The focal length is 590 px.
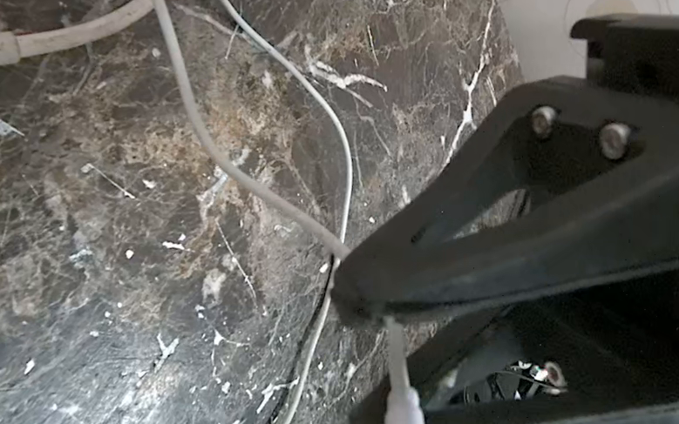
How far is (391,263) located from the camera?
0.368ft

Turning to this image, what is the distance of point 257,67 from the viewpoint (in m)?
0.321

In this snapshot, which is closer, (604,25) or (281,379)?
(604,25)

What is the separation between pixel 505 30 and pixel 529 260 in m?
0.561

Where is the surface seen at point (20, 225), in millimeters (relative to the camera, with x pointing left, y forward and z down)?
(112, 224, 3)

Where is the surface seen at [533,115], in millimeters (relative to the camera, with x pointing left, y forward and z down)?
(-48, 138, -22)

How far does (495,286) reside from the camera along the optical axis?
104 mm

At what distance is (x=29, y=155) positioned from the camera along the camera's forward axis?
22.8 centimetres

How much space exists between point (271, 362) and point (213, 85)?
5.23 inches

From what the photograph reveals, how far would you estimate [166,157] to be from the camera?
272mm

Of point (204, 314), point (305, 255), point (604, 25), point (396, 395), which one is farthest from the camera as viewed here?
point (305, 255)

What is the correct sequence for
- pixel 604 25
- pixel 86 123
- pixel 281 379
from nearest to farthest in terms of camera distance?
pixel 604 25, pixel 86 123, pixel 281 379

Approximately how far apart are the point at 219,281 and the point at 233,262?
0.040 ft

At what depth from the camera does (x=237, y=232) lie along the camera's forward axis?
0.983 ft

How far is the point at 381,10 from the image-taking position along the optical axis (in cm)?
42.1

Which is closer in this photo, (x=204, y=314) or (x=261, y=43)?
(x=204, y=314)

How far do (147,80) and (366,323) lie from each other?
200 mm

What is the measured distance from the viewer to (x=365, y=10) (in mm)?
406

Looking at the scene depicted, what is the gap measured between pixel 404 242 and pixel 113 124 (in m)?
0.178

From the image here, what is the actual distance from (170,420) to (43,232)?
0.090 m

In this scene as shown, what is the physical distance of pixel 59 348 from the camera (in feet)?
0.757

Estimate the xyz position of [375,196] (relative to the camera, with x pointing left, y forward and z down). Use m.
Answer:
(-0.025, 0.392, -0.011)

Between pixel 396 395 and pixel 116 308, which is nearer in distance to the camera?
pixel 396 395
